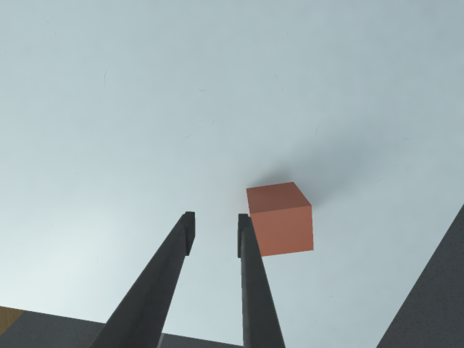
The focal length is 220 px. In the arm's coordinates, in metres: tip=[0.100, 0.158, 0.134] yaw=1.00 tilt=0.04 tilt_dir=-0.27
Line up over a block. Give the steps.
Block: at (280, 219)
Going straight down, the gripper lands at: (223, 177)
Offset right in the image ≈ 0.055 m
Offset up in the image ≈ -0.017 m
Image right, in the arm's axes = (cos(yaw), sin(yaw)) = (cos(1.00), sin(1.00)) = (0.540, 0.841)
Image up, in the arm's axes = (-sin(yaw), cos(yaw)) = (-0.841, 0.540)
Move = offset right × image right + offset up × image up = 0.055 × (0.540, 0.841) + (-0.017) × (-0.841, 0.540) = (0.044, 0.037) m
Goal = tip + move = (0.100, 0.158) + (0.044, 0.037) = (0.144, 0.195) m
Distance to move = √(0.044² + 0.037²) = 0.057 m
Lined up already (within 0.02 m)? 0.057 ≥ 0.02, so no
